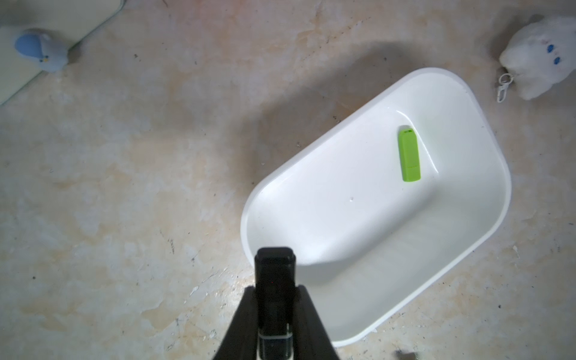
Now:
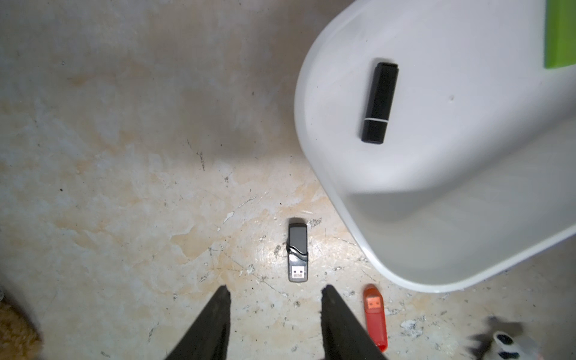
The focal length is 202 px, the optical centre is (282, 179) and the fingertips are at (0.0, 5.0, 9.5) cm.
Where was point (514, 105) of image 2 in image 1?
[389, 202]
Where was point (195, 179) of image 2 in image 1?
[165, 261]
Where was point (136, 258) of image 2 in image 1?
[105, 335]
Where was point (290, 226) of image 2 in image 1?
[245, 295]
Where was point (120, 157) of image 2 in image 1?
[98, 246]
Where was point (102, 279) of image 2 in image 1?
[68, 359]
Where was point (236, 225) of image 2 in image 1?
[200, 297]
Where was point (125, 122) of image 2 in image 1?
[105, 217]
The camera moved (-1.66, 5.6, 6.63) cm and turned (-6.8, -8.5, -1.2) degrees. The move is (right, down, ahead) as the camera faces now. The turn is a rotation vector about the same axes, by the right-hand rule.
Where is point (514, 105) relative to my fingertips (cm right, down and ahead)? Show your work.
Match in image 1: (389, 202)
Lens distortion: small
Without the rotation = (389, 202) rotated by (6.8, 8.5, 1.2) degrees = (430, 182)
Shift in x = 430 - 514 = -84 px
Pixels from centre = 430 - 282 = 148 px
Depth = (focal length * move right - pixels from centre * move ahead) / shift = (202 * (-1.66) - 148 * 6.63) / (-84) = (-335.32 - 981.24) / (-84) = -1316.56 / (-84) = 15.7 cm
Right of the camera: about 18.1 cm
Down from the camera: about -5.5 cm
From the fingertips = (right, down, depth) - fingertips = (18.1, -5.5, 15.7) - (0.0, 5.0, 9.5) = (18.1, -10.5, 6.2) cm
Is that point where the fingertips would close? no
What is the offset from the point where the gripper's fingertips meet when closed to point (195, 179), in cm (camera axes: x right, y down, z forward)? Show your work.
Match in image 1: (165, 261)
Lens distortion: small, but non-square pixels can throw off triangulation
Estimated depth: about 18.8 cm
Right of the camera = (x - centre x) * depth / focal length = (195 - 282) * 18.8 / 202 = -8.1 cm
Down from the camera = (y - centre y) * depth / focal length = (179 - 179) * 18.8 / 202 = 0.0 cm
From the fingertips = (right, down, depth) - fingertips = (-8.1, 0.0, 18.8) - (0.0, 5.0, 9.5) = (-8.1, -5.0, 9.3) cm
Is that point where the fingertips would close? no
